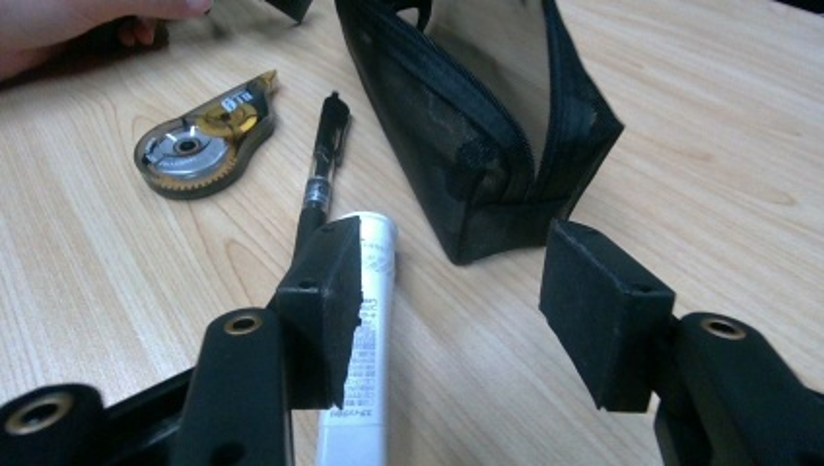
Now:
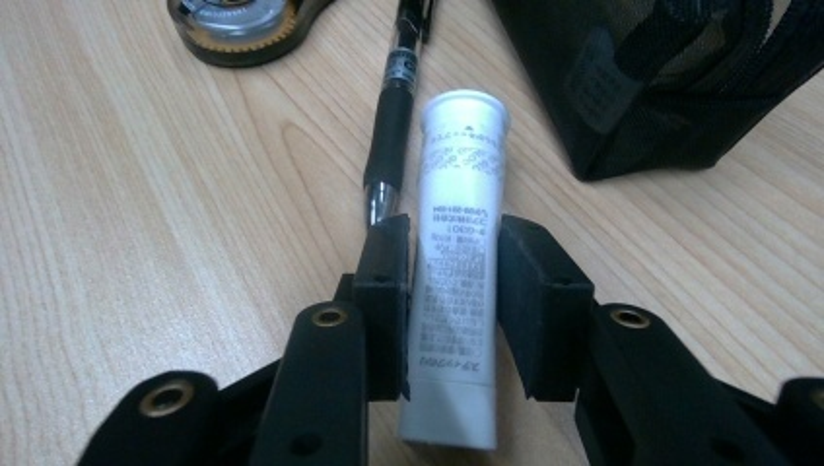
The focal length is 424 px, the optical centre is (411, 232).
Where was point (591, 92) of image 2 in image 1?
[442, 206]
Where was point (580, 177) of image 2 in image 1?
[454, 262]
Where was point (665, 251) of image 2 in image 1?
[517, 312]
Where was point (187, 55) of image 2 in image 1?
[150, 192]
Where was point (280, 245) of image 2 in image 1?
hidden
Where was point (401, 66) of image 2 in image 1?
[315, 191]
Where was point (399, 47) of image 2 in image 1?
[315, 175]
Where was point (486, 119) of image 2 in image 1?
[375, 231]
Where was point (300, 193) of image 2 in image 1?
[240, 295]
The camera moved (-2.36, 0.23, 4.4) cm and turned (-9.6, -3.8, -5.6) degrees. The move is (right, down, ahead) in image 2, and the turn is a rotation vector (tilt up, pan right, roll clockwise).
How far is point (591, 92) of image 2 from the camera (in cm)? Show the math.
In image 1: (442, 206)
Lens distortion: small
With the camera's turn undone = (442, 206) rotated by (9.6, 3.8, 5.6) degrees = (478, 138)
Disparity in x = 478 - 591 = -113 px
Pixels from centre = 478 - 411 = 67 px
Depth = (focal length · move right - pixels from centre · move ahead) / disparity = (424 · (-2.36) - 67 · 4.4) / (-113) = (-1000.64 - 294.8) / (-113) = -1295.44 / (-113) = 11.5 cm
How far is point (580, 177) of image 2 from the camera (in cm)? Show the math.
In image 1: (454, 262)
Lens distortion: small
With the camera's turn undone = (454, 262) rotated by (9.6, 3.8, 5.6) degrees = (483, 196)
Disparity in x = 483 - 580 = -97 px
Pixels from centre = 483 - 411 = 72 px
Depth = (focal length · move right - pixels from centre · move ahead) / disparity = (424 · (-2.36) - 72 · 4.4) / (-97) = (-1000.64 - 316.8) / (-97) = -1317.44 / (-97) = 13.6 cm
